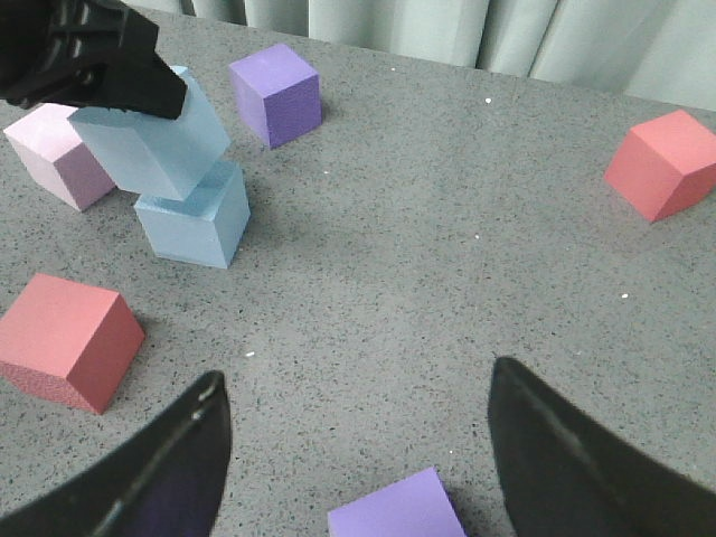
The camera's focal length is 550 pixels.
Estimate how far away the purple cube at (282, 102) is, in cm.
49.6
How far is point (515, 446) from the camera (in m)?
0.10
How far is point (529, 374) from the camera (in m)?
0.11
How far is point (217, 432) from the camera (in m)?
0.10
